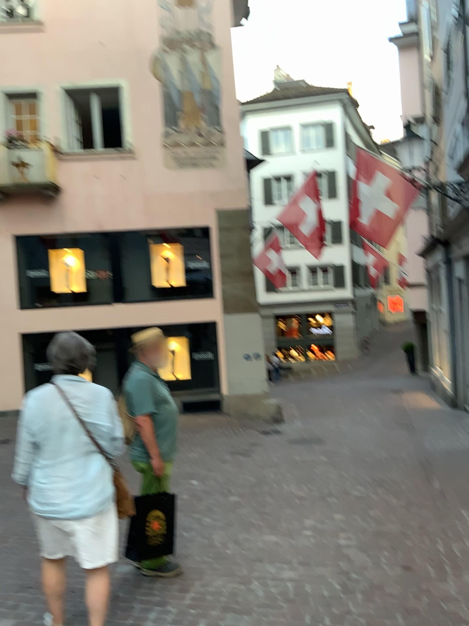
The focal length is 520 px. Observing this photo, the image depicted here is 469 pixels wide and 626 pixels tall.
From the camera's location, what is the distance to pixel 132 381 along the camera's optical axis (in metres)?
3.75

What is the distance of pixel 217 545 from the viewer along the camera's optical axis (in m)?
4.28

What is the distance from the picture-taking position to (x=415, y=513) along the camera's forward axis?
16.1 ft

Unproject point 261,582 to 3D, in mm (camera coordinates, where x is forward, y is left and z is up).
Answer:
(3580, -192, -1893)

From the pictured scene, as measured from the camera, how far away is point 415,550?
4.11 metres

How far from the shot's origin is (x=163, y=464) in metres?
3.70

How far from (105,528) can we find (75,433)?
0.52m

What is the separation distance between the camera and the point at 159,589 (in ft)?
11.4

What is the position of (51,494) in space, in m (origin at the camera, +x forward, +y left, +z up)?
(2.58, 0.90, -0.93)

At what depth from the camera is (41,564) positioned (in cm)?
281

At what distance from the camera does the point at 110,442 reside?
269 cm

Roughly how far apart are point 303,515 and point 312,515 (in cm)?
9

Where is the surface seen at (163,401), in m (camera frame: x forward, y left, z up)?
(3.76, 0.50, -0.68)

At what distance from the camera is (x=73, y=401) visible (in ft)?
8.61
